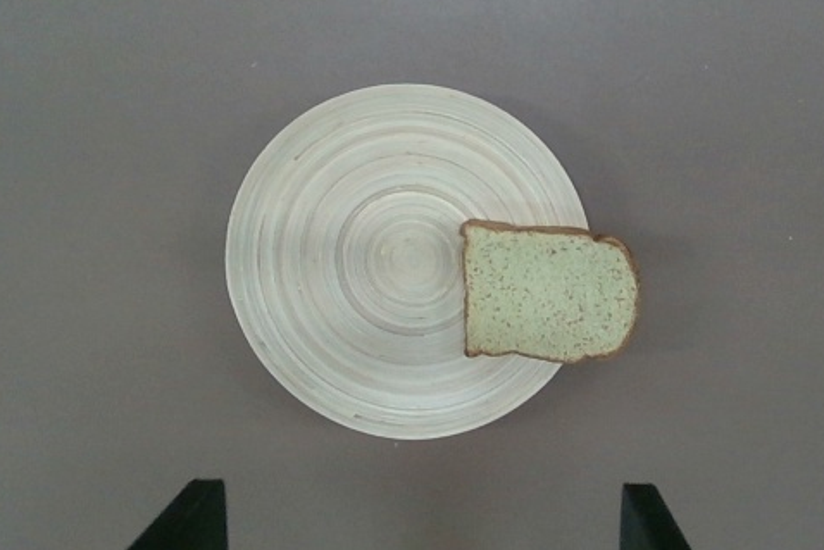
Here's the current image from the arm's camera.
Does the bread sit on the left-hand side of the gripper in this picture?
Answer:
no
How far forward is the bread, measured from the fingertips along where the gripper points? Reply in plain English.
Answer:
14.5 inches ahead.
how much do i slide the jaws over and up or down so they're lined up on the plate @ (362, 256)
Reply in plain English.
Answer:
It needs 3.2 inches left and 0.6 inches up.
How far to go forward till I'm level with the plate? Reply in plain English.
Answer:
16.0 inches ahead.
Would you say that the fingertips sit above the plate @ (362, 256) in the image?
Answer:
No.
